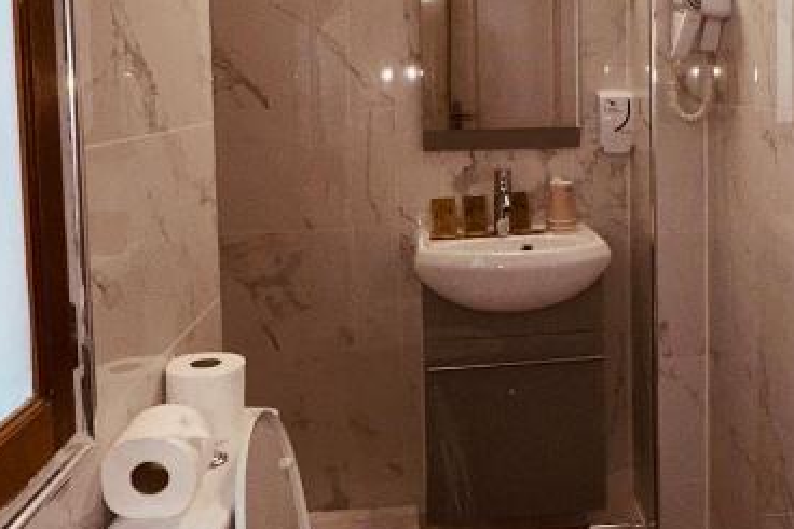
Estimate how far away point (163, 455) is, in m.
1.212
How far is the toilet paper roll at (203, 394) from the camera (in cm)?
143.6
